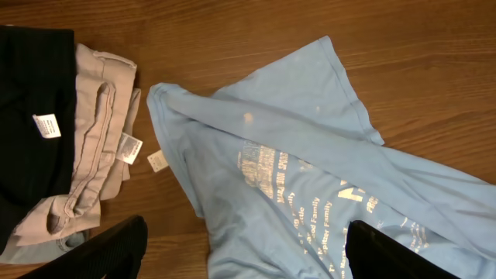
Left or right: which way must the jaws travel to line up with the black garment at <36, 49>? left
how far to the cloth at <67, 211> from the fingertips
Give it in mm. Leave out the unit. 288
Going 140 mm along the direction the fingers point: short of the black garment at <36, 49> still? Yes
